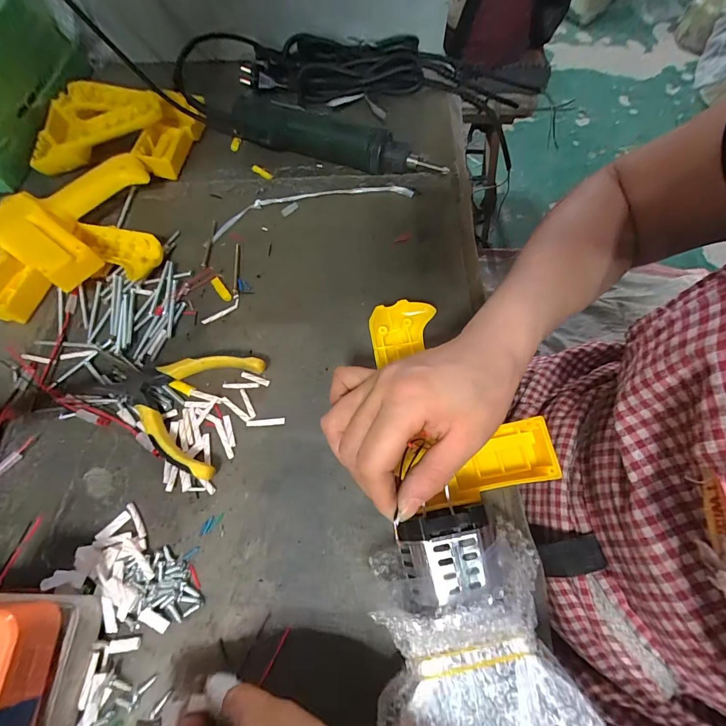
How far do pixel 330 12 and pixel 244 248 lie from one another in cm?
35.3

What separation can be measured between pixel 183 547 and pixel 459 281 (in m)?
0.318

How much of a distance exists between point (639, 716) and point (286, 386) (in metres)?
0.386

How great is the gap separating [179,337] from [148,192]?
0.197 metres

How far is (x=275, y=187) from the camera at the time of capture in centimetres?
40.1

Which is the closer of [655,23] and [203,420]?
[203,420]

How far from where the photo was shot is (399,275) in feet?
1.174

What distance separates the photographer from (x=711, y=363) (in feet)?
0.572

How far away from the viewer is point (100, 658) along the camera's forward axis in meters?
0.221

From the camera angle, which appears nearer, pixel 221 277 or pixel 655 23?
pixel 221 277

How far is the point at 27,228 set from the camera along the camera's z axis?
32.0 centimetres

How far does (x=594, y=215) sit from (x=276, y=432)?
28.7 cm

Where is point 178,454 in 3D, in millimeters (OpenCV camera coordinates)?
(-134, 67, 261)

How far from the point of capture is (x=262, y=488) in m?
0.265

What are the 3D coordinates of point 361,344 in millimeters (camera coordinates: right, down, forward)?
(-1, -16, 313)

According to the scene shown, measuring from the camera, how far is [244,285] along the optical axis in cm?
34.5

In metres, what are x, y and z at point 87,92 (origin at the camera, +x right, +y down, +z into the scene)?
(-0.318, -0.312, 0.415)

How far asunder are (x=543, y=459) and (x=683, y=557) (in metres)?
0.088

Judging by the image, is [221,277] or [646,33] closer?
[221,277]

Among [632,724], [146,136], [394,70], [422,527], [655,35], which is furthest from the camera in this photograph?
[655,35]

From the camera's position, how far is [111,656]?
224 millimetres

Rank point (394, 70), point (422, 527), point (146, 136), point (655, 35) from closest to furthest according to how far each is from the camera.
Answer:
point (422, 527), point (146, 136), point (394, 70), point (655, 35)

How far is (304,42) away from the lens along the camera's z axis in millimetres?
481
